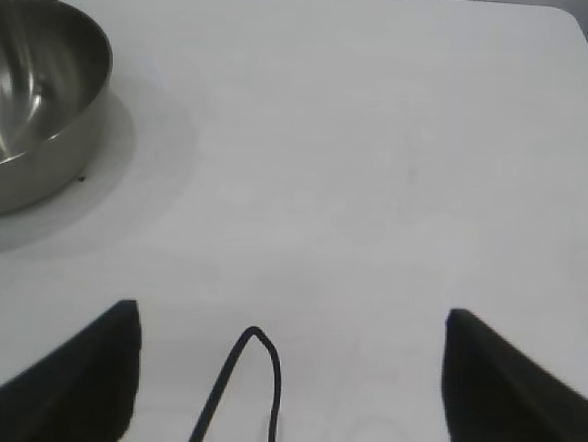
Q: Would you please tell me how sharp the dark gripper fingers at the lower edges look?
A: They look blurry and out of focus.
Q: Please report the distance between the lens and the spot at pixel <533, 328>. Roughly is fine.
A: ~38 centimeters.
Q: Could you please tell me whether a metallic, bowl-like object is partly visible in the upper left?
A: Yes, a grey metallic, bowl-like object is partly visible in the upper left.
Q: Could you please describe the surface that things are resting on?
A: It is a plain, smooth, white or light grey surface.
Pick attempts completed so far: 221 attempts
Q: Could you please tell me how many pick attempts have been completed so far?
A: So far, 221 attempts have been completed.
